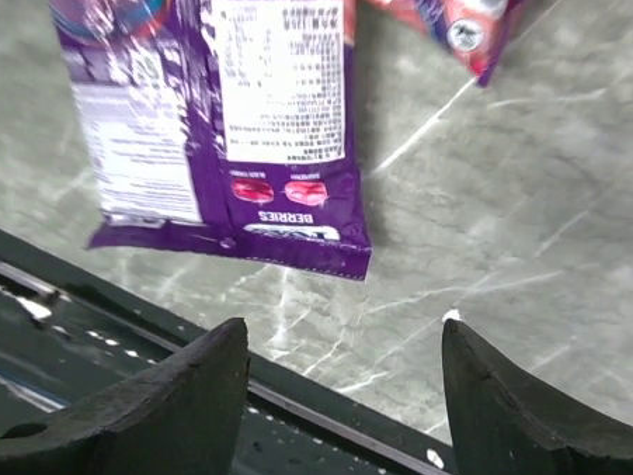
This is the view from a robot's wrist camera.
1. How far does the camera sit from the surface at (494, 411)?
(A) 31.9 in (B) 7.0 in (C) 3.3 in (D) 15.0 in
C
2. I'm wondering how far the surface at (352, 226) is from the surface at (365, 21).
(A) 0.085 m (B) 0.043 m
A
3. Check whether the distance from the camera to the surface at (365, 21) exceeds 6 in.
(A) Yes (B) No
A
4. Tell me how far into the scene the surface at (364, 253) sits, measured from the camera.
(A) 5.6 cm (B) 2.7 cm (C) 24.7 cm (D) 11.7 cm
C
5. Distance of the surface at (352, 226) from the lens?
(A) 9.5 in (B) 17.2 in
A
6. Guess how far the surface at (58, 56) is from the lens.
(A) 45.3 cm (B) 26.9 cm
B
